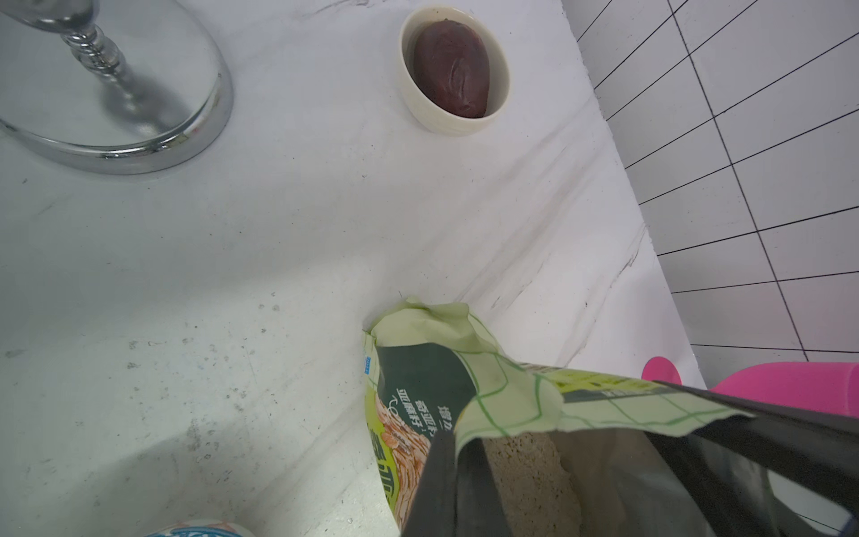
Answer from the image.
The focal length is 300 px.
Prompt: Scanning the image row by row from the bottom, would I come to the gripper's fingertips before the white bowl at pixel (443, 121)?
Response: Yes.

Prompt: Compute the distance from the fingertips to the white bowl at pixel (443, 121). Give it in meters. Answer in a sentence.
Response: Distance is 0.248 m.

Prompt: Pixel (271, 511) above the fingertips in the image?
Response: No.

